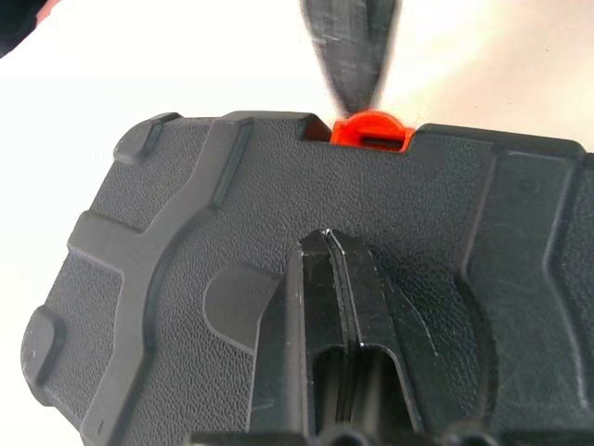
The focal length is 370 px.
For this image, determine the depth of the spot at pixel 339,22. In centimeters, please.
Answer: ~10.8 centimeters
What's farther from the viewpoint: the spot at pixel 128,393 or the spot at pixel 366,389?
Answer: the spot at pixel 128,393
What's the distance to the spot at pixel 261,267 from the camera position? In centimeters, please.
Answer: ~12.4 centimeters
